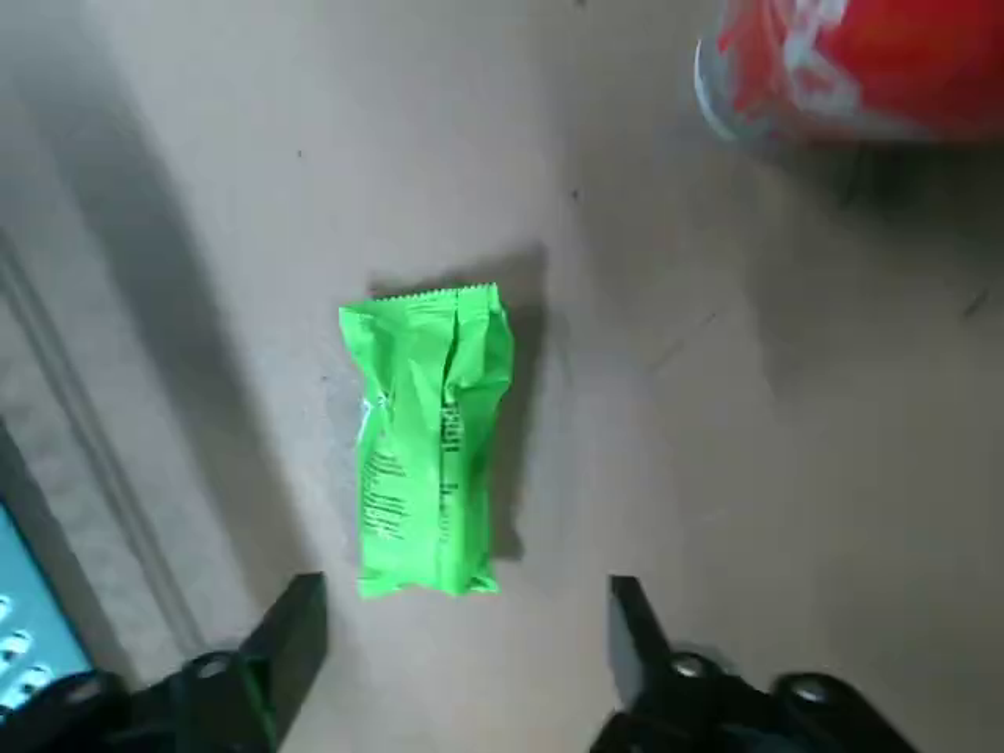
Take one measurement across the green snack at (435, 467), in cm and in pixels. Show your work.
Actual span ≈ 10.5 cm
Opposite edges: (423, 292), (445, 591)
Apparent span = √((445 − 423)² + (591 − 292)²) = 300 px
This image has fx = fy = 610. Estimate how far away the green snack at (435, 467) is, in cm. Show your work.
Depth = focal length × actual span ÷ apparent span = 610 × 10.5 ÷ 300 = 21.4 cm
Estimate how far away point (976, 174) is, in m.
0.178
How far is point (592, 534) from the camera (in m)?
0.238
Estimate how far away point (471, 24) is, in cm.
18.6
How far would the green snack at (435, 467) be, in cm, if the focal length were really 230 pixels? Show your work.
Depth = focal length × actual span ÷ apparent span = 230 × 10.5 ÷ 300 = 8.1 cm
